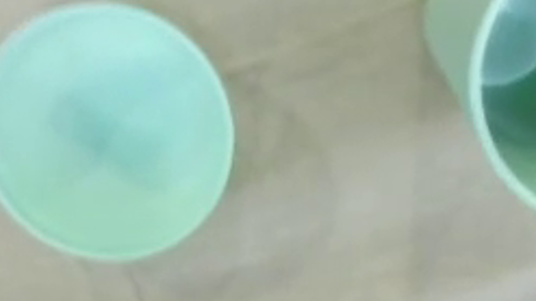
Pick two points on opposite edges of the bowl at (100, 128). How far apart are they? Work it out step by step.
Physical size ~ 11.3 cm
Opposite edges: (104, 3), (104, 260)
Apparent size = 260 - 3 = 257 px
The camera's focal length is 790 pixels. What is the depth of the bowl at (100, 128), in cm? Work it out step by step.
Distance = focal length * physical size / apparent size = 790 * 11.3 / 257 = 34.7 cm
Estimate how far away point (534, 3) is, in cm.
35.5
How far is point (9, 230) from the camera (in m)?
0.395
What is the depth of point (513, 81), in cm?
36.1
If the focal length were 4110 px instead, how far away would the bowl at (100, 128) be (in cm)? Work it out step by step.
Distance = focal length * physical size / apparent size = 4110 * 11.3 / 257 = 180.7 cm
